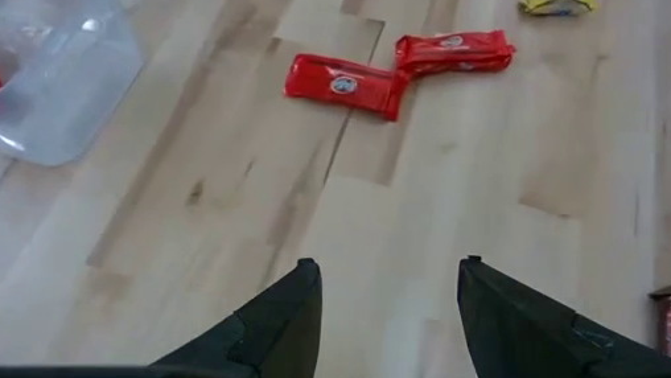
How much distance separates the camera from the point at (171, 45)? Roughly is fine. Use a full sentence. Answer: From the lens, the point at (171, 45) is about 37 cm away.
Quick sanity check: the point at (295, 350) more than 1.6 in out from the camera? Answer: Yes.
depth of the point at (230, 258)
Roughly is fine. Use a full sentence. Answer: The point at (230, 258) has a depth from the camera of 28 cm.
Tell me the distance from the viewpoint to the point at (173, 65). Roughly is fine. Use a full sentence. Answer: From the viewpoint of this photo, the point at (173, 65) is 36 cm away.
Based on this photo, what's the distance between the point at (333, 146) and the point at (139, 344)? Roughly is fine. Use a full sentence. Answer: Taking depth into account, the point at (333, 146) and the point at (139, 344) are 18 cm apart.
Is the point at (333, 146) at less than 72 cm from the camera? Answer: Yes.
